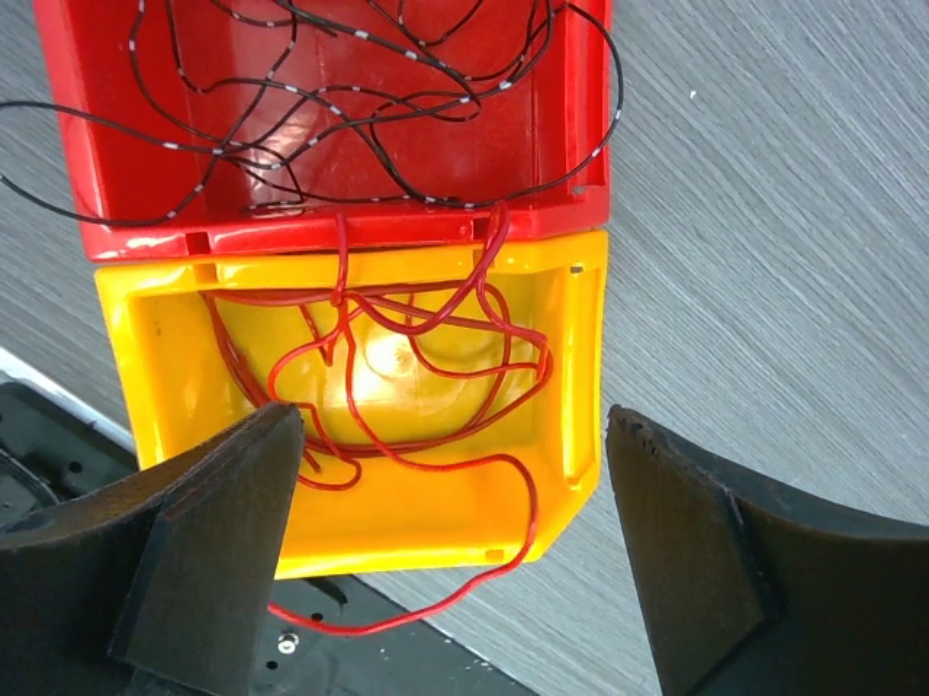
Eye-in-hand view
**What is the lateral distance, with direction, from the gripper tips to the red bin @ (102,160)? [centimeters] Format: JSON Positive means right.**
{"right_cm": -10.4}

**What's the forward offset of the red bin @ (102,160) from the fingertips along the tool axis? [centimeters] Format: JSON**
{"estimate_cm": 7.0}

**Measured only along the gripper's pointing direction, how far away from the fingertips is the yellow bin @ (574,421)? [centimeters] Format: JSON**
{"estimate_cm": 4.8}

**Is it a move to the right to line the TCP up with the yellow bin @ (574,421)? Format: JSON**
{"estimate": true}

